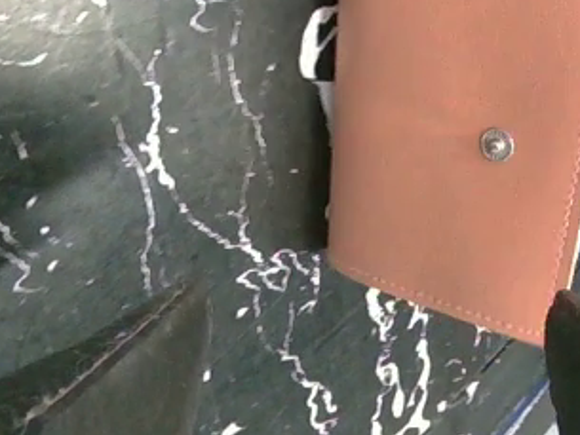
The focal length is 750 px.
Question: Say the depth of the point at (541, 25). (Unit: cm)
Answer: It's 16.9 cm away.

Question: Which has the lower depth value, the point at (324, 333) or the point at (217, 339)?
Answer: The point at (217, 339), it seems.

Question: Which is farther out, the point at (151, 132) or the point at (563, 378)?
Answer: I'd go with the point at (151, 132).

